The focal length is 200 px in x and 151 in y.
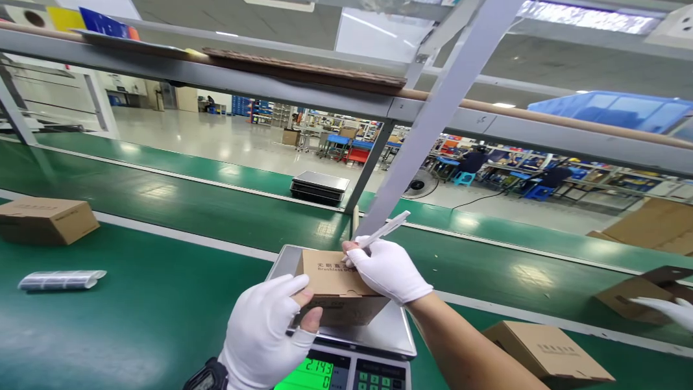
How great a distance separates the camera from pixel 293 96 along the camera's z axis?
35.4 cm

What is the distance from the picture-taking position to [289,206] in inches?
33.73

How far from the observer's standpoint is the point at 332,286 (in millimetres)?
261

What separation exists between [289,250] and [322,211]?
0.476 m

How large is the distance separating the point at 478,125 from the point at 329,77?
266 millimetres

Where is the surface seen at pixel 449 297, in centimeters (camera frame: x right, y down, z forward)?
(28.9, 39.1, 61.5)

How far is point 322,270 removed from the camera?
0.286 m

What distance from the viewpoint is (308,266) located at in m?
0.288

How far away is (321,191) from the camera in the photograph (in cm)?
96.0

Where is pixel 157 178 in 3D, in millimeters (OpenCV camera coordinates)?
(-931, -106, 876)

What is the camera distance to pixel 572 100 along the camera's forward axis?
438 mm

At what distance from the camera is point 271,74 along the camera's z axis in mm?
336

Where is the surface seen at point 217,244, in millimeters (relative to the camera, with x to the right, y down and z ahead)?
(-386, 197, 550)

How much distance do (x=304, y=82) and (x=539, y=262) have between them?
1244 mm

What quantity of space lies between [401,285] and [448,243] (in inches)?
31.63

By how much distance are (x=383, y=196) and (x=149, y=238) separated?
2.189ft

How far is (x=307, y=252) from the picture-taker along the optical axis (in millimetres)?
320
